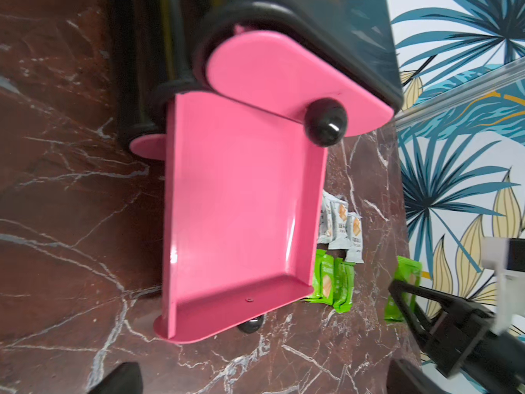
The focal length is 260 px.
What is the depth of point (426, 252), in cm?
72.9
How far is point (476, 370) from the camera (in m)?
0.254
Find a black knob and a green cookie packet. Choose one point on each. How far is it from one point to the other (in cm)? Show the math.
Black knob: at (325, 121), depth ≈ 17.5 cm
Green cookie packet: at (343, 267), depth ≈ 42.5 cm
Difference across the image ≈ 15.9 cm
Depth difference = 42.5 − 17.5 = 25.0 cm
Total distance = √(difference across the image² + depth difference²) = √(15.9² + 25.0²) = 29.6 cm
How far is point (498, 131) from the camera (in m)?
0.652
